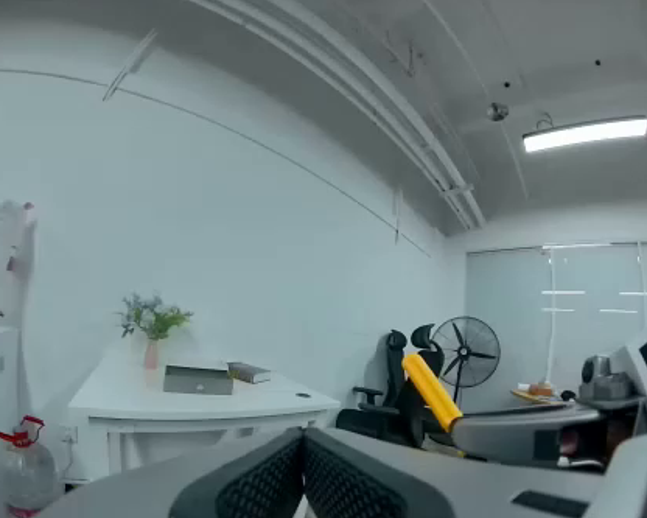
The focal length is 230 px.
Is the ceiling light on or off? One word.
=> On
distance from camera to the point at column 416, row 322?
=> About 2.55 metres.
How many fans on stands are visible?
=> Just one
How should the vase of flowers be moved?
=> Grip the vase gently around its body and keep it upright so it doesn't tip or spill.
